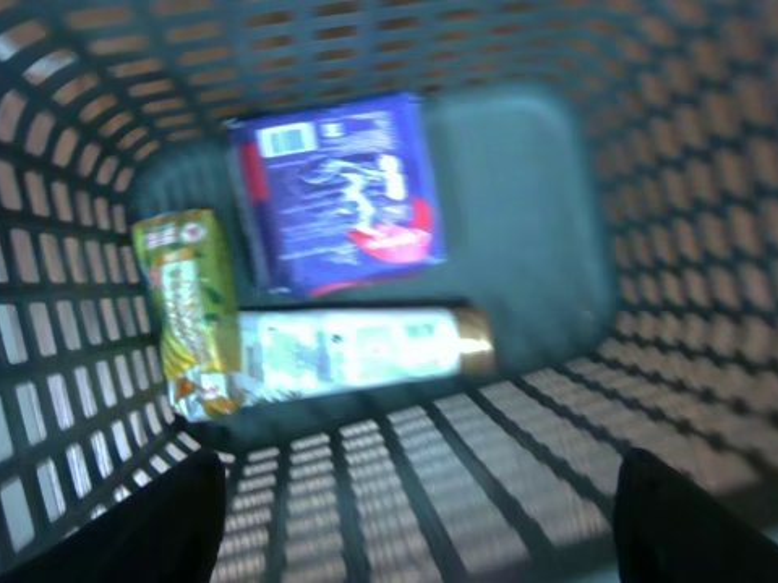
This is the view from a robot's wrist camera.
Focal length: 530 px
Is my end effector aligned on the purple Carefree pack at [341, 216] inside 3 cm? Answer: No
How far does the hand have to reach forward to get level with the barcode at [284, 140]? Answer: 28.4 cm
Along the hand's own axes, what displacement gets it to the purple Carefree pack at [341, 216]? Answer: Left by 4.5 cm; down by 3.5 cm; forward by 26.3 cm
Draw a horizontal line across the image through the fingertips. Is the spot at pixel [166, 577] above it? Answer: No
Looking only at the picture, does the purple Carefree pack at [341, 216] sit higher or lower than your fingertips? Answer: Higher
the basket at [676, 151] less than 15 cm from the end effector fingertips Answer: No
